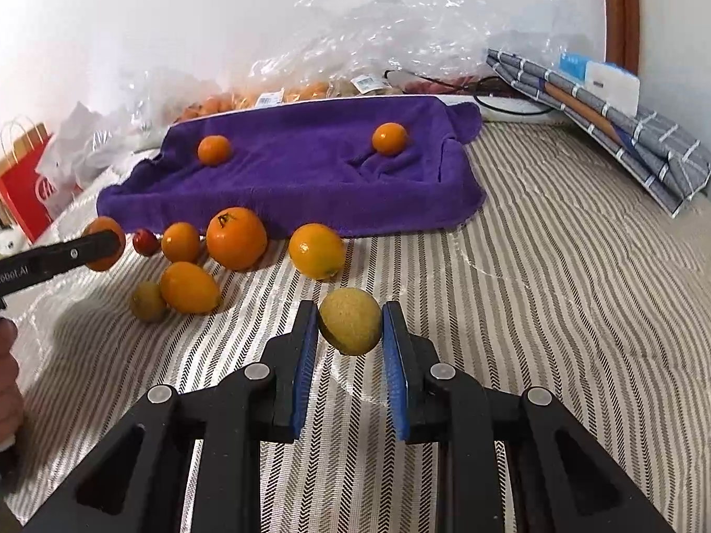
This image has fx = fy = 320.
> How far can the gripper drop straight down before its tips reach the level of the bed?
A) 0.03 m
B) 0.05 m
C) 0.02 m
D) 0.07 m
A)
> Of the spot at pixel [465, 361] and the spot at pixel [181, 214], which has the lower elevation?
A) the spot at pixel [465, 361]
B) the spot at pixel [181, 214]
A)
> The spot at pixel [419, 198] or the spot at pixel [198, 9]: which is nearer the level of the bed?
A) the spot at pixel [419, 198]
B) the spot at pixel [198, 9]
A)
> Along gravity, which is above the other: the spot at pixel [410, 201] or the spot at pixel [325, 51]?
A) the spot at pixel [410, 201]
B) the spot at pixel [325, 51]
B)
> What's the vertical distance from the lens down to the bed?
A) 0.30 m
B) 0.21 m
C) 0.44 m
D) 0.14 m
D)
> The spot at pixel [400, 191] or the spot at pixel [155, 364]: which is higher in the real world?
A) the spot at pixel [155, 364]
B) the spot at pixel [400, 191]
B)
